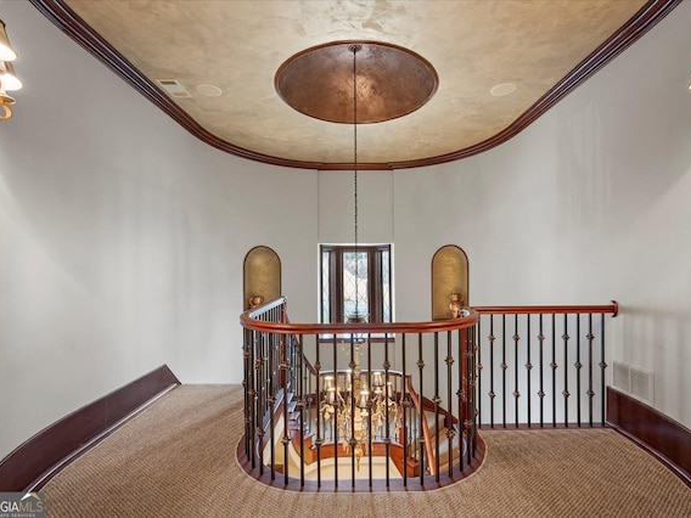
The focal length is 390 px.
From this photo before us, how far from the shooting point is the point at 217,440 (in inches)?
117

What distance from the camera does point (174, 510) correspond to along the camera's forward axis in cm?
219

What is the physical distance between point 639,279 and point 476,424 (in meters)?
1.61

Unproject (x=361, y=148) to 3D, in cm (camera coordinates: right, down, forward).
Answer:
(26, -170, 605)

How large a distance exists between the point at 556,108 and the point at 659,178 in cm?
165

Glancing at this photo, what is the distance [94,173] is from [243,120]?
6.88 feet

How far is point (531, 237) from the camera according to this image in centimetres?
461

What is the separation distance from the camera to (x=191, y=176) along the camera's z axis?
4.98 meters

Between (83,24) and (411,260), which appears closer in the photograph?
(83,24)

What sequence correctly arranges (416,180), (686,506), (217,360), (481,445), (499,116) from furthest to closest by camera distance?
(416,180) > (217,360) > (499,116) > (481,445) > (686,506)

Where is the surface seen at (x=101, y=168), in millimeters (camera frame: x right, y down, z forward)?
(-1954, -727, 3210)

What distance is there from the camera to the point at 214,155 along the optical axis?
5582 millimetres

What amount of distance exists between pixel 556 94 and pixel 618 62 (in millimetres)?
829

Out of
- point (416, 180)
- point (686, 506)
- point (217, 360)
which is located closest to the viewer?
point (686, 506)

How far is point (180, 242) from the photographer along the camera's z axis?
469 centimetres

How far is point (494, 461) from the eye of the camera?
8.40 feet

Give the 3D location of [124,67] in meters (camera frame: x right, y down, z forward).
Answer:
(-1.89, -1.64, 3.42)

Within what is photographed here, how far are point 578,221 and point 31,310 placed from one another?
435 cm

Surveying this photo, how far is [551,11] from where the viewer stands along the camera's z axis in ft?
8.94

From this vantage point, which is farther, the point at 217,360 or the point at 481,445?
the point at 217,360

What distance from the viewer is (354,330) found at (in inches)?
92.5

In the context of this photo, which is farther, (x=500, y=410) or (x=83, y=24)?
(x=500, y=410)

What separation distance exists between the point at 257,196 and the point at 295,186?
0.74m
